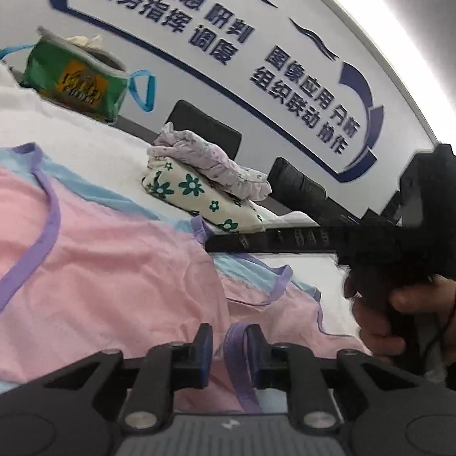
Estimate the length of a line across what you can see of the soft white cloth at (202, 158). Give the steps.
Physical span ≈ 18.7 cm
Opposite edges: (157, 137), (270, 192)
Span in pixels = sqrt((270 - 157)^2 + (192 - 137)^2) = 126 px
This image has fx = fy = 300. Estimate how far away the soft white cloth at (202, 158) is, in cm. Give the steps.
Distance from the camera = focal length * physical span / span in pixels = 300 * 18.7 / 126 = 44.5 cm
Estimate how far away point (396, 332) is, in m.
0.19
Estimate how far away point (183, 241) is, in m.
0.29
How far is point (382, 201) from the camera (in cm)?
378.6
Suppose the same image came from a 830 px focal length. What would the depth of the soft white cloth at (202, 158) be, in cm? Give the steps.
Distance from the camera = focal length * physical span / span in pixels = 830 * 18.7 / 126 = 123.2 cm
